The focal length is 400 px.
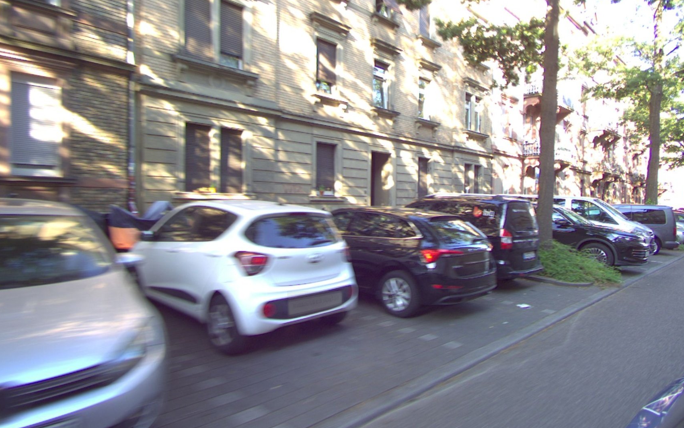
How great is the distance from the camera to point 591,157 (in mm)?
34515

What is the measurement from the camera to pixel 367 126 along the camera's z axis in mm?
15098

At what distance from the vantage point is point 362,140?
15115 mm

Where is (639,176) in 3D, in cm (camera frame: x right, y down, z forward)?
(3544, -431, 4820)

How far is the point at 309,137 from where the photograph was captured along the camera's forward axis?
13330 mm

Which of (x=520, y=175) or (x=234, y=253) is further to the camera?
(x=520, y=175)

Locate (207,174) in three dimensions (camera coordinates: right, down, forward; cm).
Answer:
(-372, -104, 1094)

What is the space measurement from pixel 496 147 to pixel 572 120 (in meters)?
13.2

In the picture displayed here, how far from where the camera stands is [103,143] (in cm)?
901

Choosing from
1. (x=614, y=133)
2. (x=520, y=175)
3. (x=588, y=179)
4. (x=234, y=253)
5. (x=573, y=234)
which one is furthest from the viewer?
(x=614, y=133)

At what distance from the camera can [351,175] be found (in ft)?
48.6

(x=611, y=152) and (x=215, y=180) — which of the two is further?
(x=611, y=152)

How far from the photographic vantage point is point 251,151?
461 inches

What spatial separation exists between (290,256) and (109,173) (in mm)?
7161

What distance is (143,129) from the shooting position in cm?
962

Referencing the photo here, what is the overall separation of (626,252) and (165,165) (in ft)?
37.3

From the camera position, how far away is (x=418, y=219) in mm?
5539

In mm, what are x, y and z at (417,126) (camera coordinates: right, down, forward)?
(3302, -3675, 17463)

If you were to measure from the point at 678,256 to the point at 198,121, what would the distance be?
52.7 ft

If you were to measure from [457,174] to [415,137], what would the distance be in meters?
3.76

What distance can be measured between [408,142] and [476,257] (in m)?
12.0

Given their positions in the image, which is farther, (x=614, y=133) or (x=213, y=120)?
(x=614, y=133)

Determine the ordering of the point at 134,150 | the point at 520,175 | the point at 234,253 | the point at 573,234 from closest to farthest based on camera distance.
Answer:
1. the point at 234,253
2. the point at 134,150
3. the point at 573,234
4. the point at 520,175
